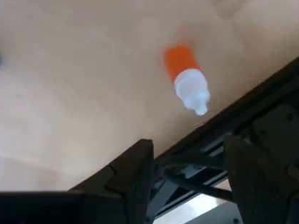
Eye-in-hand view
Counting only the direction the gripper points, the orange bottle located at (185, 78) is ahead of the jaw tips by 29 mm.
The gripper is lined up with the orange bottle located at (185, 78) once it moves 0 mm to the left and 24 mm up.
